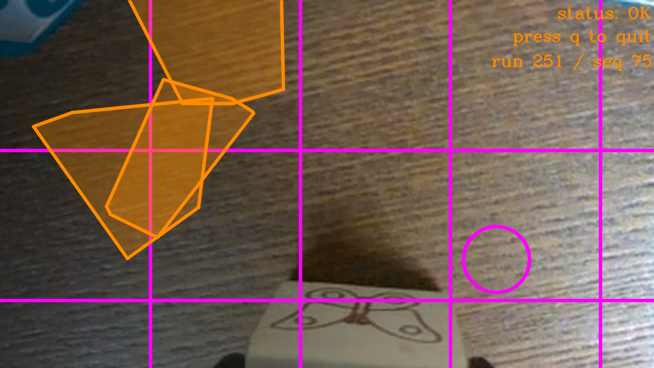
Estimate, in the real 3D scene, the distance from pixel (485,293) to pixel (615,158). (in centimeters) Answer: 3.4
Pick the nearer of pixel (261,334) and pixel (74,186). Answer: pixel (261,334)
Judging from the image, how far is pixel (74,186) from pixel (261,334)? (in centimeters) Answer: 5.4
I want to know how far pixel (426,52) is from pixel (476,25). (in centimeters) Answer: 1.0
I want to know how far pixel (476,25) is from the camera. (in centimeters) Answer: 10.0
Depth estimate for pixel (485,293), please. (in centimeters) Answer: 10.8
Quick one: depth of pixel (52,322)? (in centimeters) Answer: 11.9
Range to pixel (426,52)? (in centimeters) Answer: 10.2
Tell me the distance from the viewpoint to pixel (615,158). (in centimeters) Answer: 10.1
